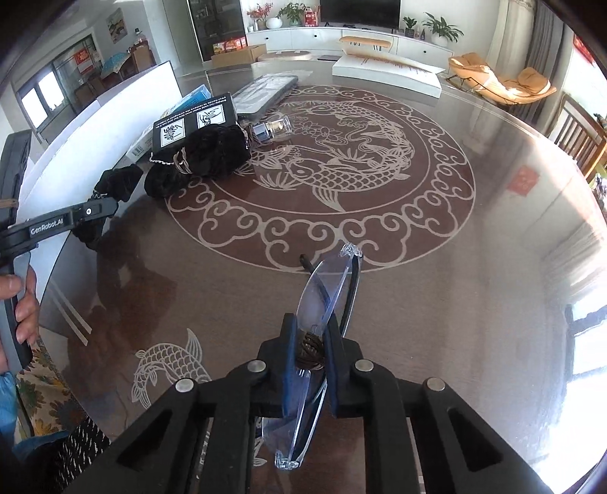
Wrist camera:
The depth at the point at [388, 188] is 7.3 inches.
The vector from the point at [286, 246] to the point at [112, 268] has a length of 6.8 inches.
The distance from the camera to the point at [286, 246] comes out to 6.5 inches.
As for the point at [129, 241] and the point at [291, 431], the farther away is the point at [129, 241].
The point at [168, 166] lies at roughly 6.9 inches from the camera.
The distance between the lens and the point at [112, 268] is 6.5 inches.
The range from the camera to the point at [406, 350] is 5.0 inches.
